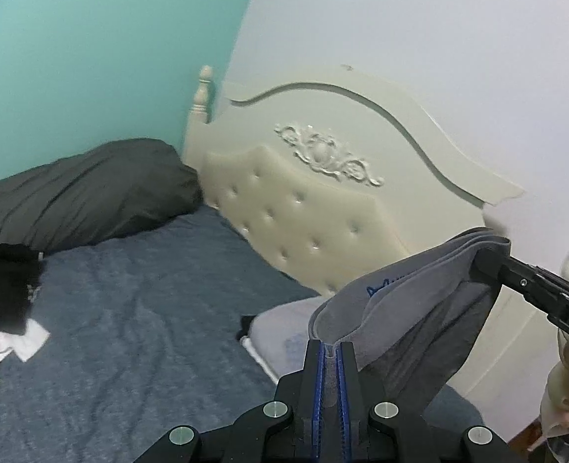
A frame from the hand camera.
From where this photo was taken, how far away is pixel <446, 62>? A rough figure will do. Tell me briefly.
Roughly 587 mm.
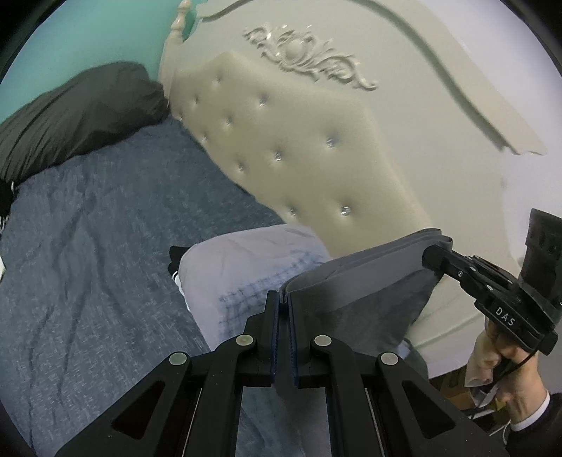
From where this photo was taken, how far away is pixel <123, 248>? A rough figure will do. Tell me briefly.
Roughly 366 mm.
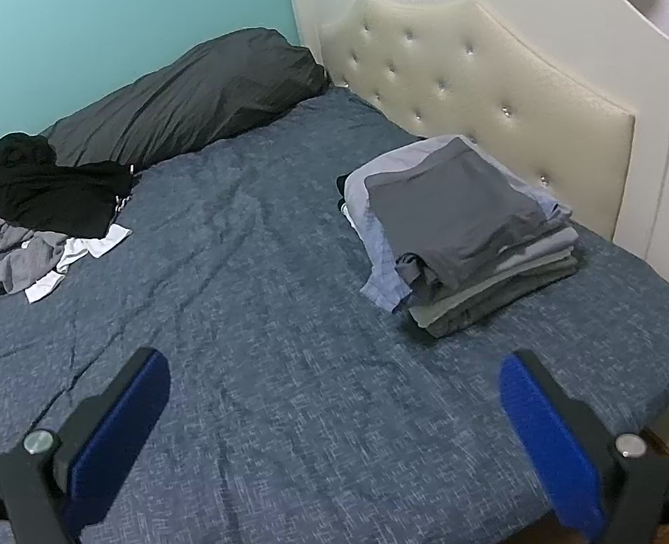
From where this photo was taken, how far away is pixel <315, 115>? A rough figure will do. Tell me briefly.
Roughly 1181 mm.
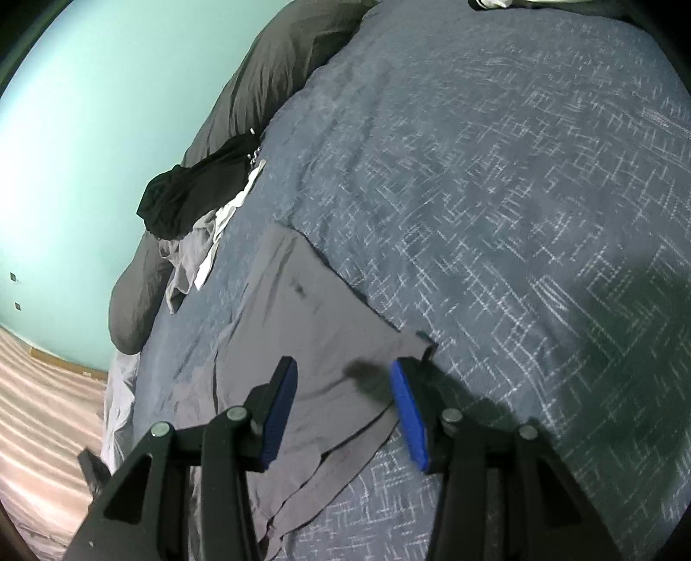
From where this photo was taken, how far away is pixel <183, 303>? A rough figure will do. Tell me briefly.
Roughly 555 mm.
